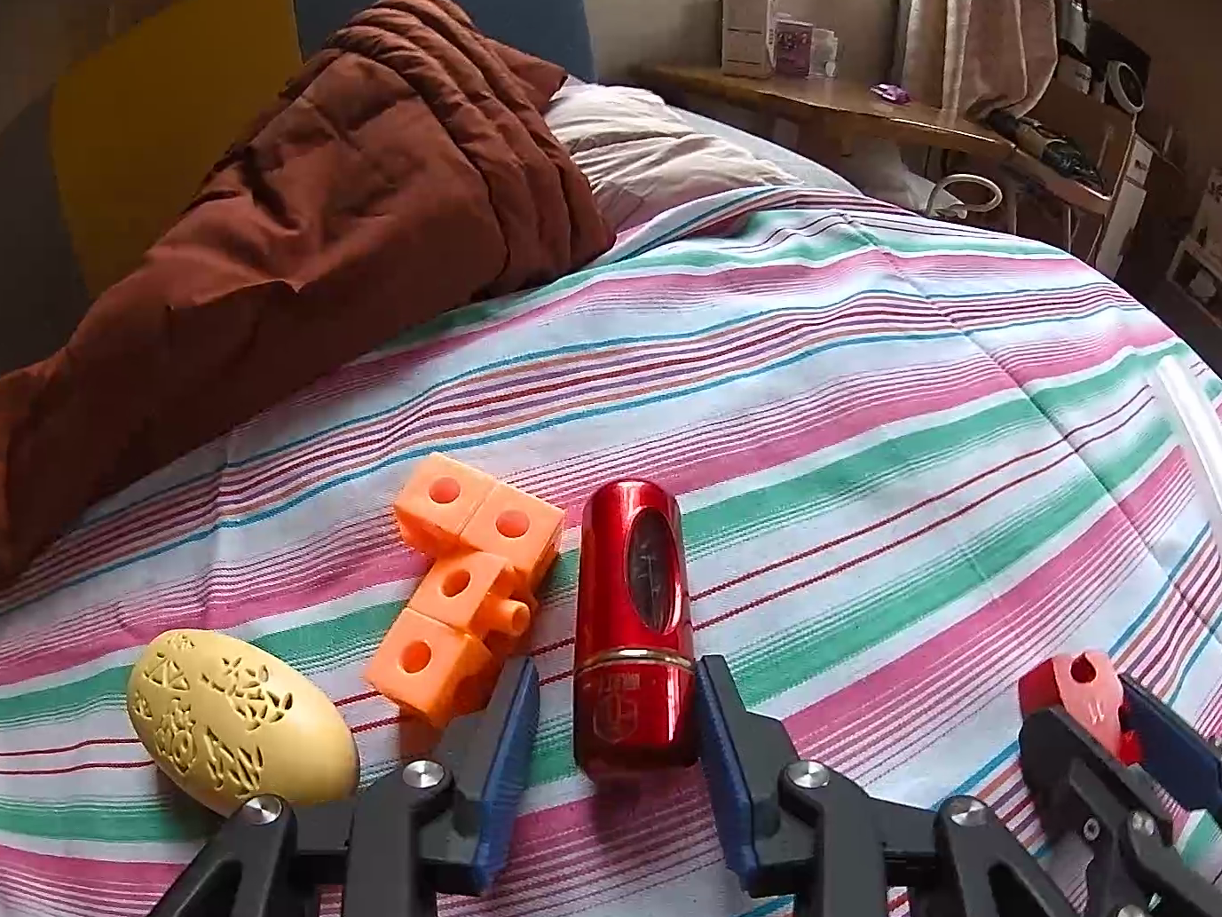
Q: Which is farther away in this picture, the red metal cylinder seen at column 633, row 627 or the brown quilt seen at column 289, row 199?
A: The brown quilt is further.
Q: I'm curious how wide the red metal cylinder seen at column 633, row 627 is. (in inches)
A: Maybe 1.0 inches.
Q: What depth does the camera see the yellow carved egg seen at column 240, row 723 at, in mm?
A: The camera is 92 millimetres from the yellow carved egg seen at column 240, row 723.
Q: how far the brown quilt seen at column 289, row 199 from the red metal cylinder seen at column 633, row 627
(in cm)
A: Approximately 24.4 centimetres.
